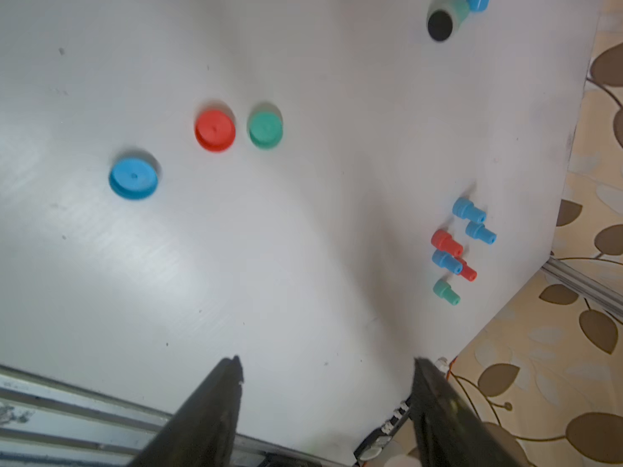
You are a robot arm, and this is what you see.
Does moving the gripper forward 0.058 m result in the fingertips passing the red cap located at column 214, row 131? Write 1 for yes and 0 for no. 0
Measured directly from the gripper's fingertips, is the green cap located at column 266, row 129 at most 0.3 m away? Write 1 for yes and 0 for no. 1
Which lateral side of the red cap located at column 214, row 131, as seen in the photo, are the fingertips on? right
